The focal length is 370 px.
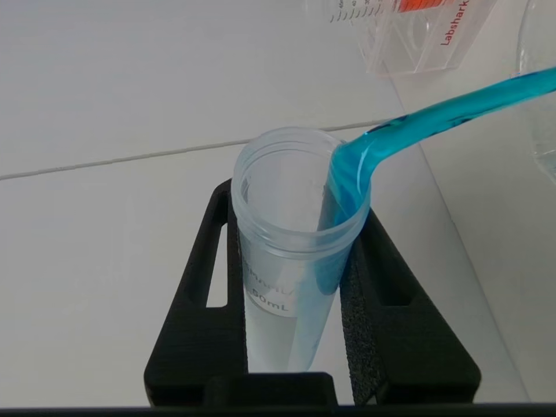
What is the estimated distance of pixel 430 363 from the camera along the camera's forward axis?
0.224 feet

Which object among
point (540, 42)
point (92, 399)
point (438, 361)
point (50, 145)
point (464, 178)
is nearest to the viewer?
point (438, 361)

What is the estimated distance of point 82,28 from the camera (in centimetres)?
47.9

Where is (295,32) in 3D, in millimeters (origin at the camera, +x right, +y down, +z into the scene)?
(22, -229, 483)

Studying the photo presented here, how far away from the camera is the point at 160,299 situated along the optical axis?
0.334m

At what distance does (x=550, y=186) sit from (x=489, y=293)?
5.05 inches

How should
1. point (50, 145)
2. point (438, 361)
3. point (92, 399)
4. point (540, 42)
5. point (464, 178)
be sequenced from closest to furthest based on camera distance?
point (438, 361) → point (540, 42) → point (92, 399) → point (464, 178) → point (50, 145)

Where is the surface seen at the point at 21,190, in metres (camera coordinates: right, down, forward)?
(-0.273, -0.019, 0.378)

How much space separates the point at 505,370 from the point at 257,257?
29.8 cm

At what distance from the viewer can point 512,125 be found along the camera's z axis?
28.2 cm

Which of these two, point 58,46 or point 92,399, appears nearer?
point 92,399

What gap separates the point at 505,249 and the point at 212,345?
0.320m

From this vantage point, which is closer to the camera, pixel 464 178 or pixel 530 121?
pixel 530 121

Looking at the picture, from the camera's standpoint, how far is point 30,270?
1.126ft

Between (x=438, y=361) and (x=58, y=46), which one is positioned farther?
(x=58, y=46)

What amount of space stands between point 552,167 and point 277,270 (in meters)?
0.246

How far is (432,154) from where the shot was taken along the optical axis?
39.0cm

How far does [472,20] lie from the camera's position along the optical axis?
27.6 cm

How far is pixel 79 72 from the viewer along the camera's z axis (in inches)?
17.58

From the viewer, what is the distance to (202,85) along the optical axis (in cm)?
44.0

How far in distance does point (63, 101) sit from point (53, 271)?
211 millimetres

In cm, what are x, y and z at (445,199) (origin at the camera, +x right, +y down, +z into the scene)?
(16.5, -0.9, 37.9)

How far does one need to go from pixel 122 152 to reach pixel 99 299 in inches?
6.26
